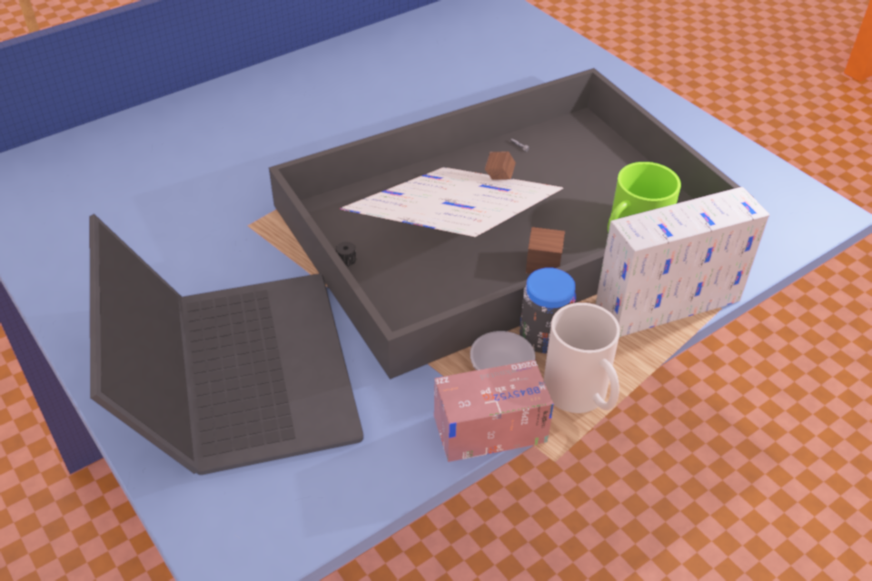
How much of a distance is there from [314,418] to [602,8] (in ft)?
9.442

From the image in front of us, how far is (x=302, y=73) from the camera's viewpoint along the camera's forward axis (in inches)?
68.88

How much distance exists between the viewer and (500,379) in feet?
3.722

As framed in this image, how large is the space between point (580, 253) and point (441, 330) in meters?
0.297

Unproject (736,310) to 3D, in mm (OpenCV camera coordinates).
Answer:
(424, 28, 1336)

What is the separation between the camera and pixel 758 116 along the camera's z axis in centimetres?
313.6

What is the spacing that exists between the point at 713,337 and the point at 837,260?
502mm

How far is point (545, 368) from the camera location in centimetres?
120.7

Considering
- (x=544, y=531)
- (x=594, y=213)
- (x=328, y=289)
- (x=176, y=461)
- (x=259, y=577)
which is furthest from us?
(x=544, y=531)

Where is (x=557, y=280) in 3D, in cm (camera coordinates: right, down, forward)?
(15.6, -1.2, 121.6)

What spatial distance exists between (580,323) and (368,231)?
1.296 feet

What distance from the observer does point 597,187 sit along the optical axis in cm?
151.5

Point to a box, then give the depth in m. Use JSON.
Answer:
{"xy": [679, 260], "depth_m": 1.221}

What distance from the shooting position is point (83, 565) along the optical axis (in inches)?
76.93

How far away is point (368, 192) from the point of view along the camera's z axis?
4.921 ft

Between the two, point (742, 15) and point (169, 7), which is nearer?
point (169, 7)

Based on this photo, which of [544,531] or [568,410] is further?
[544,531]

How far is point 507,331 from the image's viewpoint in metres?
1.293
